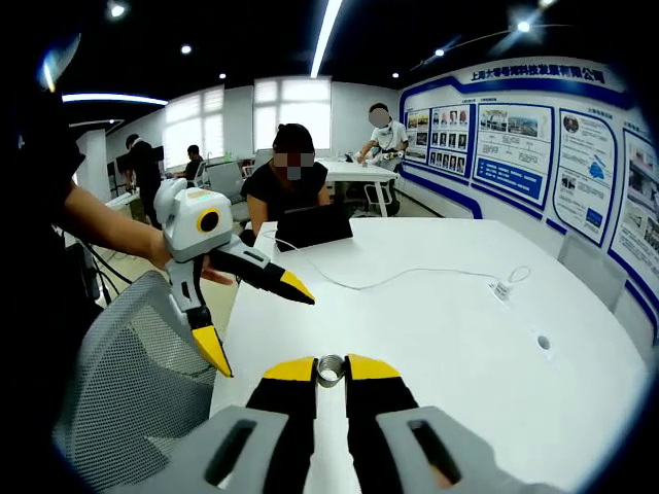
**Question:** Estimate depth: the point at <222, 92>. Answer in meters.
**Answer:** 3.13

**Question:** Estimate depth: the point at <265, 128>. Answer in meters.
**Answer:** 3.74

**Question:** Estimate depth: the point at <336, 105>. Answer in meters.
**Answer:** 3.70

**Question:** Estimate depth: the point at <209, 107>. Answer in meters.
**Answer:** 3.22

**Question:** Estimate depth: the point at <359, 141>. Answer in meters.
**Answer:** 4.11

